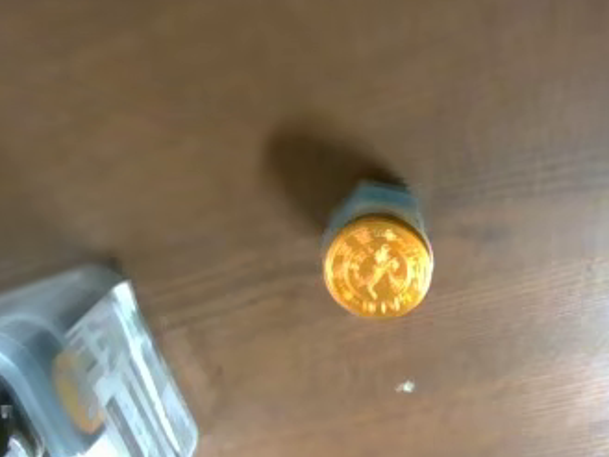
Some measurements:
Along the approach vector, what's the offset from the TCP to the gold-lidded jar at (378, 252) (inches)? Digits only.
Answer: 5
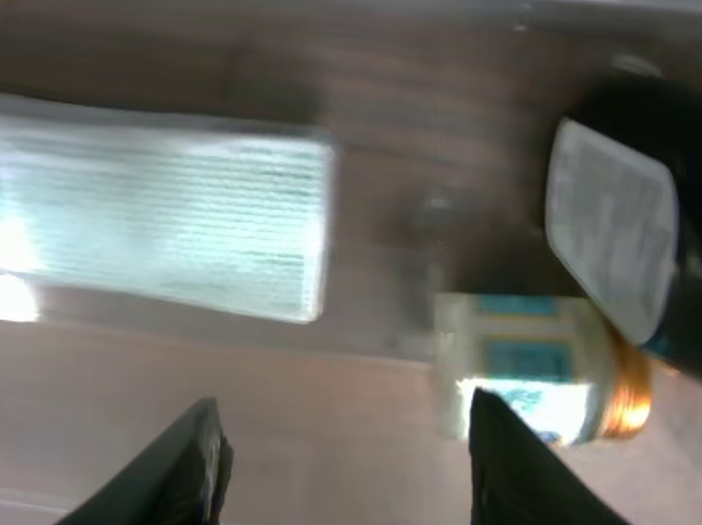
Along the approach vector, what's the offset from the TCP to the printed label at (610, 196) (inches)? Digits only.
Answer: 1
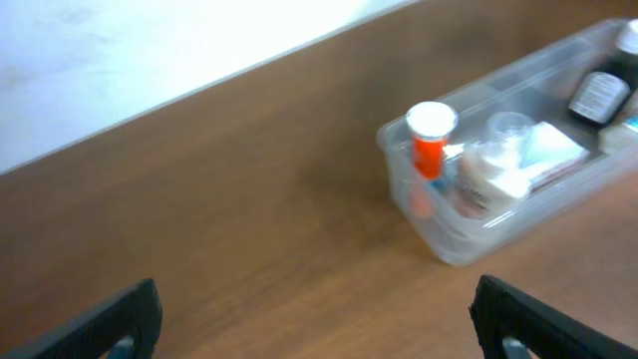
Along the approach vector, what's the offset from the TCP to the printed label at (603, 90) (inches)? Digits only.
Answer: 12
